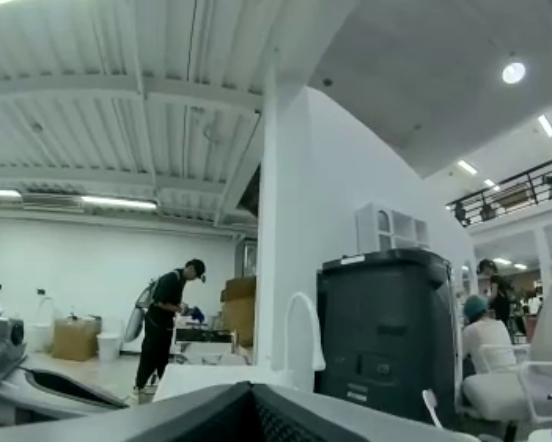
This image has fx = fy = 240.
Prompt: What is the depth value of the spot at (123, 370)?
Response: It's roughly 2.57 metres from the lens.

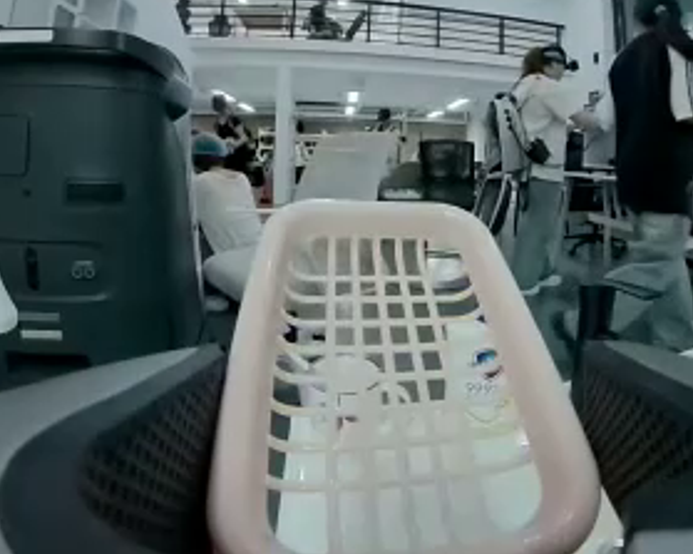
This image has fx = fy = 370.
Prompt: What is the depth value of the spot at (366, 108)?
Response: It's roughly 6.09 metres from the lens.

